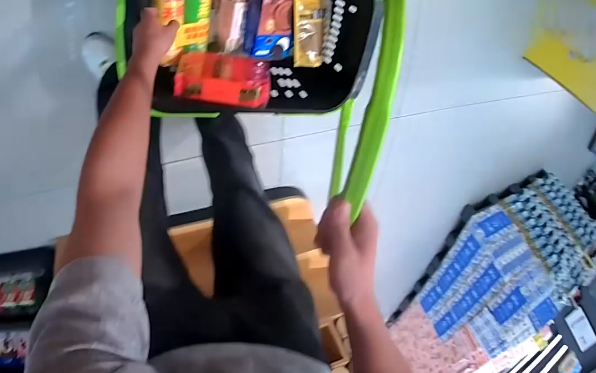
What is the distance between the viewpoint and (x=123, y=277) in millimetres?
252

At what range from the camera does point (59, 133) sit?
877 mm

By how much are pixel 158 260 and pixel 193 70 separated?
0.38 m

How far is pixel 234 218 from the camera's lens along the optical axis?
64.9 centimetres

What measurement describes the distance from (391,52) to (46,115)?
1.01 m

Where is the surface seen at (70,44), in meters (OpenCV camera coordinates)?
(-0.628, -0.415, 0.753)

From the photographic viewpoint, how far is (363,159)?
315 millimetres

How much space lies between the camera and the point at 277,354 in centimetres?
47.8

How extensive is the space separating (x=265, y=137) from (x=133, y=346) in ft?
3.72

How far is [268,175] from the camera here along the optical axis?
139.7 cm

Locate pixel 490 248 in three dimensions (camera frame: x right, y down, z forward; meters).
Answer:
(1.412, 0.435, 2.153)

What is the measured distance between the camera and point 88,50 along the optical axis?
0.77m

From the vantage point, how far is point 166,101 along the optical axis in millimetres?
647

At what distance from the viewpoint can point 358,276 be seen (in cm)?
34.5

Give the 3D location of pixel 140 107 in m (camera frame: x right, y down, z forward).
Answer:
(-0.198, -0.103, 0.397)
